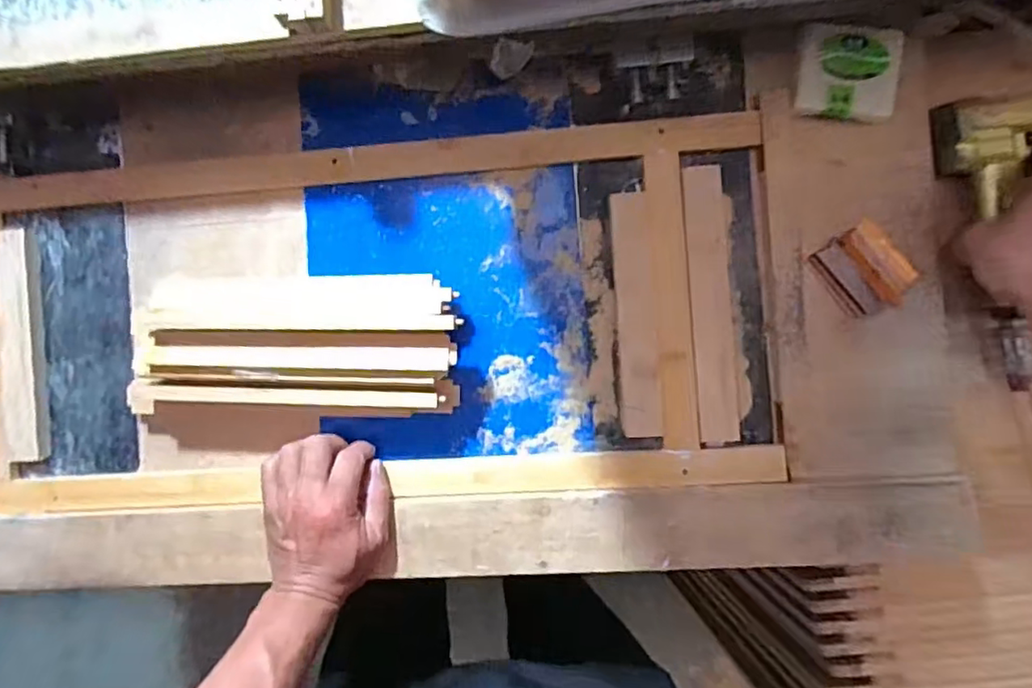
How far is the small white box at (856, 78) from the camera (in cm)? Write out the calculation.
Endpoints: (796, 72), (899, 72)
Real size ≈ 8.2 cm
Apparent size = 899 - 796 = 103 px
Focal length ≈ 600 px
Distance = focal length · real size / apparent size = 600 · 8.2 / 103 = 47.8 cm
